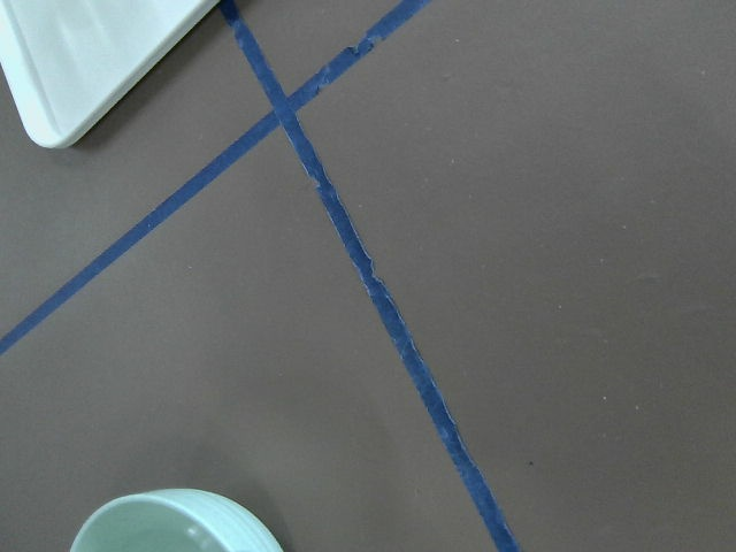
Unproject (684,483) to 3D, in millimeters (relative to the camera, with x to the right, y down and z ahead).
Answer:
(125, 83, 210)

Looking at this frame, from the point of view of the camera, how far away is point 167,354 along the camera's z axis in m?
0.32

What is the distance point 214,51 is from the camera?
1.013 feet

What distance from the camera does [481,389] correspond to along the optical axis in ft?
0.80

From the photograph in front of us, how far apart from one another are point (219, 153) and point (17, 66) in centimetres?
19.0

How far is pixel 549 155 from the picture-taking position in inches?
9.14

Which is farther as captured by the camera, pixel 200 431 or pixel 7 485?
pixel 7 485

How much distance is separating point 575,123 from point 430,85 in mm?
70

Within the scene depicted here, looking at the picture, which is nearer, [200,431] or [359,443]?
[359,443]

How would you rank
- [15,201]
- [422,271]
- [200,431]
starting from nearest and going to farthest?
[422,271]
[200,431]
[15,201]

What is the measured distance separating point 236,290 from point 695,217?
0.23 metres

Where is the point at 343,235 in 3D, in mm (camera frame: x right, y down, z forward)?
(-13, -20, 273)

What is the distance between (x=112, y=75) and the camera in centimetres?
34.0

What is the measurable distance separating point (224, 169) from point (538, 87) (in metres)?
0.17

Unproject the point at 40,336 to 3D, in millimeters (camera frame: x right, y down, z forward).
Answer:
(-230, 44, 372)

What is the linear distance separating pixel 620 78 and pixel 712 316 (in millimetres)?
103

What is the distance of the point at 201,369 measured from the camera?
311 millimetres

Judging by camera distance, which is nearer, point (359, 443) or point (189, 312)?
point (359, 443)

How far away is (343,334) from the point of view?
273 millimetres

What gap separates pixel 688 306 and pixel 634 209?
0.04 metres

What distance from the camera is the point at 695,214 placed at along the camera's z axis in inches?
8.24

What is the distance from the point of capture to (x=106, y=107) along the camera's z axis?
0.33 meters

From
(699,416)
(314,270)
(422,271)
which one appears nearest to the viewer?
(699,416)
